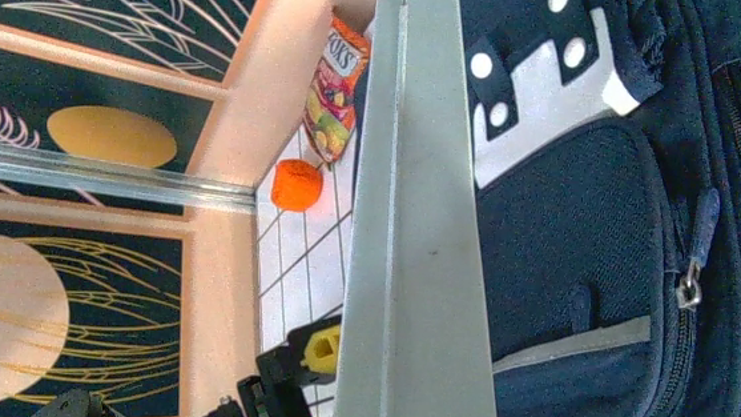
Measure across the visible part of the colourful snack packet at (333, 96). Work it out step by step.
Real size ≈ 14.7 cm
Opposite edges: (321, 156), (348, 28)
Apparent size = sqrt((348 - 321)^2 + (156 - 28)^2) = 131 px
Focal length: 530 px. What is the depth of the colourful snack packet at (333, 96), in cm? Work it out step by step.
Depth = focal length * real size / apparent size = 530 * 14.7 / 131 = 59.5 cm
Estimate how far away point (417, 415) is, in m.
0.081
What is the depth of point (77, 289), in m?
0.816
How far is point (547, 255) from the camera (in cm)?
25.5
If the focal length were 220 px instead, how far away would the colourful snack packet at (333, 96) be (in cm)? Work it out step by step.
Depth = focal length * real size / apparent size = 220 * 14.7 / 131 = 24.7 cm
